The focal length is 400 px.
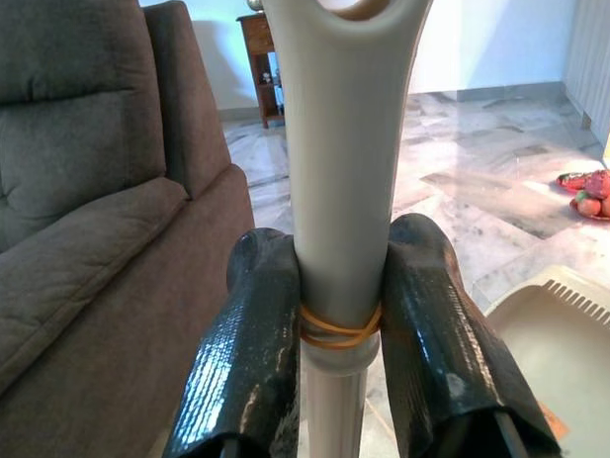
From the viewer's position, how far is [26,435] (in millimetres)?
535

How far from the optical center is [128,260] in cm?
74.4

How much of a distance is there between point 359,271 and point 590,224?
5.205ft

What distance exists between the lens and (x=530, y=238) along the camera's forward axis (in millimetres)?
1345

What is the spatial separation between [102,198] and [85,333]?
0.307 meters

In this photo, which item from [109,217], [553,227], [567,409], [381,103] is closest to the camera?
[381,103]

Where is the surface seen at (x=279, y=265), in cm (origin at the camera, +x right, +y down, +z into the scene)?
(-0.5, 0.8, 8.3)

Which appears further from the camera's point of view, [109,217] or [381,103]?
[109,217]

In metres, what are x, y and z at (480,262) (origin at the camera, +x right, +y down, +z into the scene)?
(0.565, 0.108, 1.292)

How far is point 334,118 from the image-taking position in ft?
0.212

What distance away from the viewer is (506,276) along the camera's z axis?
3.999ft

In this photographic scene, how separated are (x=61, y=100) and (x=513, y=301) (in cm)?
88.4

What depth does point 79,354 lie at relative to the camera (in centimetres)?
61.2

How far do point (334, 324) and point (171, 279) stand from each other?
0.793 metres

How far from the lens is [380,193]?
73mm

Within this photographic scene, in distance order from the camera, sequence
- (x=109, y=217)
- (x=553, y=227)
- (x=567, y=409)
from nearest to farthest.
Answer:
1. (x=567, y=409)
2. (x=109, y=217)
3. (x=553, y=227)

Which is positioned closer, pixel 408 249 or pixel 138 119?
pixel 408 249

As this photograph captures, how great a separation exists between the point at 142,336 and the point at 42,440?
0.729ft

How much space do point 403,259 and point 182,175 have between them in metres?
0.880

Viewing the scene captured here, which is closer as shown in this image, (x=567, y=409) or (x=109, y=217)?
(x=567, y=409)

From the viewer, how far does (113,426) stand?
68.4cm

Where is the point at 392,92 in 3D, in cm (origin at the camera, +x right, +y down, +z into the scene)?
(1.4, -2.2, 6.4)

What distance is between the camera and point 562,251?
1.265 metres
